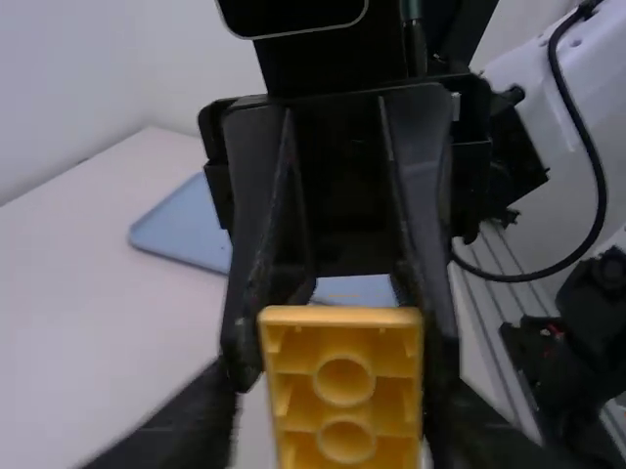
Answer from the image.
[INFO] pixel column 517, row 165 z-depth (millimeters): 221
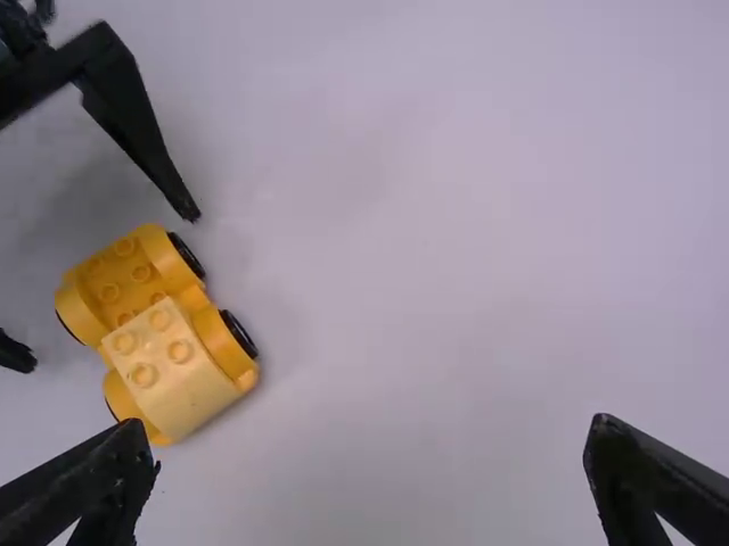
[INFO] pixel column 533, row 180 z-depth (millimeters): 246
